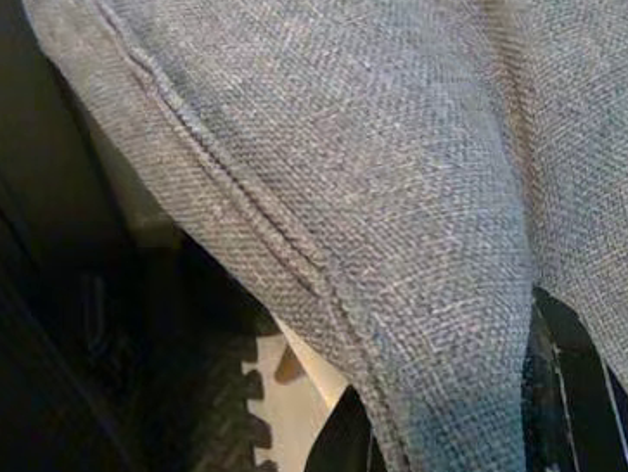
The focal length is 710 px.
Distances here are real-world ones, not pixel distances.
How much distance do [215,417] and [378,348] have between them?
710 mm

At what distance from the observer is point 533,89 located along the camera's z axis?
0.383 feet

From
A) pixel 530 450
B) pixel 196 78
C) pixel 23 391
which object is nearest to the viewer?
pixel 530 450

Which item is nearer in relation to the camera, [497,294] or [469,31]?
[497,294]

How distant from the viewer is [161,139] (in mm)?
106

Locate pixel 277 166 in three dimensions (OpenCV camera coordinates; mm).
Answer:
(-5, -9, 92)

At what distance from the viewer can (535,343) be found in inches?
3.01

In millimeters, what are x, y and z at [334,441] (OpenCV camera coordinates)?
(2, 20, 72)

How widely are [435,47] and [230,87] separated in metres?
0.031

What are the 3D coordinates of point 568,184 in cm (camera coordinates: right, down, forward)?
(4.1, -0.8, 11.2)

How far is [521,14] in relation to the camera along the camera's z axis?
0.122 m

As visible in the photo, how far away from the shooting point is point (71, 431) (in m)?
0.569

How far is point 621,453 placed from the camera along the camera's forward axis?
0.068 metres

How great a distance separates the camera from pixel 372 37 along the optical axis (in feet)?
0.338

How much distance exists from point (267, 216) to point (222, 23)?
40mm

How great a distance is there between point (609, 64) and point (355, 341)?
0.078 metres

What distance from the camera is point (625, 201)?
0.359 ft

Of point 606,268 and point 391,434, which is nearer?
point 391,434

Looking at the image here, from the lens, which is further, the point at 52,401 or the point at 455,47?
the point at 52,401

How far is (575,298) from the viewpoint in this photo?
0.107 m

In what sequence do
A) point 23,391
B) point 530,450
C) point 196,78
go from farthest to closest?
point 23,391 > point 196,78 > point 530,450

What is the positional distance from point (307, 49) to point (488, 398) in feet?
0.187
